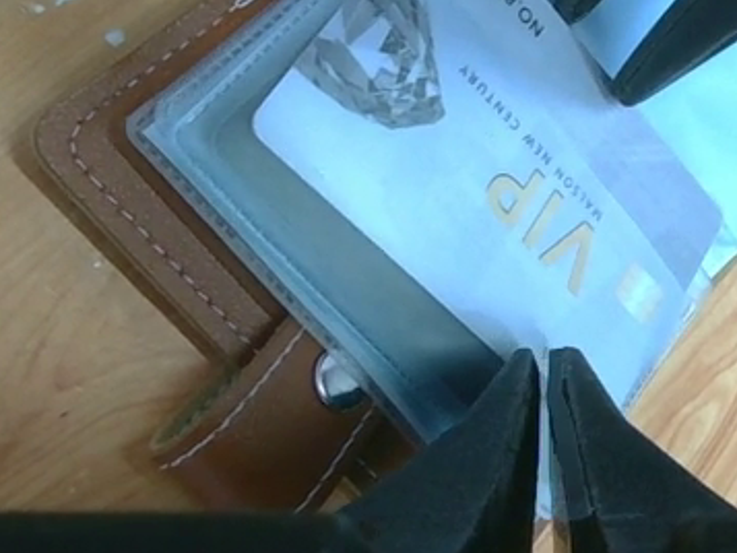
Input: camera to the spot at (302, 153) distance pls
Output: 13.0 cm
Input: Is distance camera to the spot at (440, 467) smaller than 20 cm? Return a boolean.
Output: True
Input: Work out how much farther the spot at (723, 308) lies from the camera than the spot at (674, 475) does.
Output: 9.9 cm
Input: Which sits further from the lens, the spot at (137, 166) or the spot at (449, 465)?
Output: The spot at (137, 166)
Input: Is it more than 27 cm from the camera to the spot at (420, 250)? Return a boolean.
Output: False
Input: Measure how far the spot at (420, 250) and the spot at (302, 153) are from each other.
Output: 2.4 cm
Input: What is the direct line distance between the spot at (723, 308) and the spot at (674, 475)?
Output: 11.0 cm
